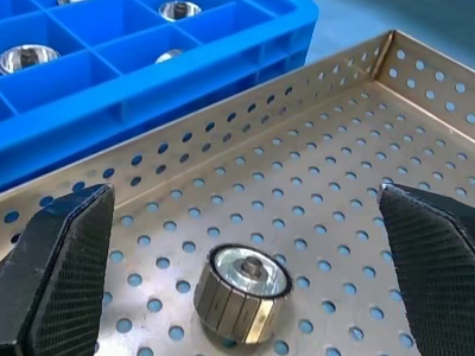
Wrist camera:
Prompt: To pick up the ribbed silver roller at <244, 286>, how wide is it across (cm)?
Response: To fit around the ribbed silver roller at <244, 286>, the fingers should spread 3.2 centimetres.

